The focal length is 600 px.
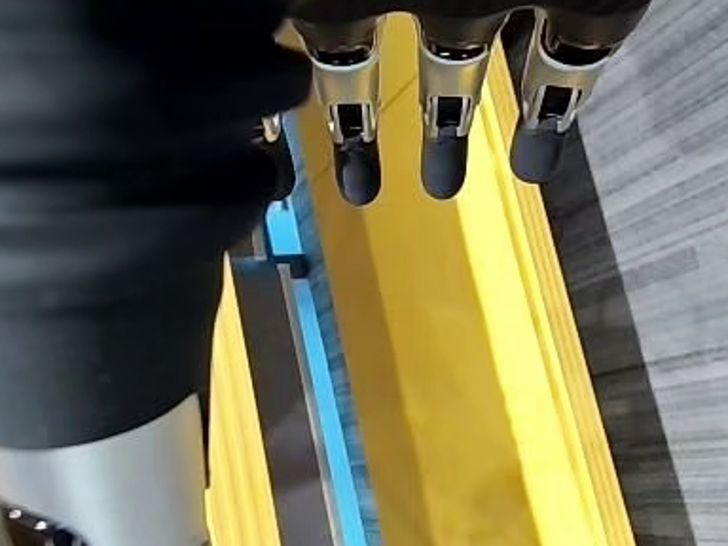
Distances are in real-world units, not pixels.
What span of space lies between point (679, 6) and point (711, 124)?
131 mm

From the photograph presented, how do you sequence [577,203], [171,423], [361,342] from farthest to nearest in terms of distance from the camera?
[361,342] > [577,203] > [171,423]

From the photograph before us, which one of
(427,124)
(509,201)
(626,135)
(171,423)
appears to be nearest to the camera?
(171,423)

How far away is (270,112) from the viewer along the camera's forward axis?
0.210 ft

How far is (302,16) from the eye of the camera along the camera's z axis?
0.342ft

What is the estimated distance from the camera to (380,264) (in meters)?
0.82

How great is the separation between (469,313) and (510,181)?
0.523 ft

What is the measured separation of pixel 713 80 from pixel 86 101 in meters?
0.68

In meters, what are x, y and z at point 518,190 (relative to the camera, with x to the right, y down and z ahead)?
(0.156, -0.083, 0.585)

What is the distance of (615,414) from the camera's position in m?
0.72

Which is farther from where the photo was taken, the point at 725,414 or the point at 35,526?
the point at 725,414

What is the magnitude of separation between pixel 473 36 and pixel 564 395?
48.4 cm

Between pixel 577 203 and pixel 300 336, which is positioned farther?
pixel 300 336

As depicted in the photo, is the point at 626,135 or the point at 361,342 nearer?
the point at 626,135

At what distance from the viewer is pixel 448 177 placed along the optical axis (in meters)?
0.19

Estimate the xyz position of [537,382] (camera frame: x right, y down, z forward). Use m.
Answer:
(0.173, 0.109, 0.574)

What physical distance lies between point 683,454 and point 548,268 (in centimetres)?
28.9

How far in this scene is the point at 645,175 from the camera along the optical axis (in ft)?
2.16

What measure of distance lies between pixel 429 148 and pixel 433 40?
0.04 meters

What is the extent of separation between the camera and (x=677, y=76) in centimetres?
61.8

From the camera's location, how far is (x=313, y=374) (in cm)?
126.0

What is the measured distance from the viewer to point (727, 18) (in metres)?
0.57

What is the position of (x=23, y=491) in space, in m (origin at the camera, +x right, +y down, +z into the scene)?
(-0.039, 0.025, 0.070)
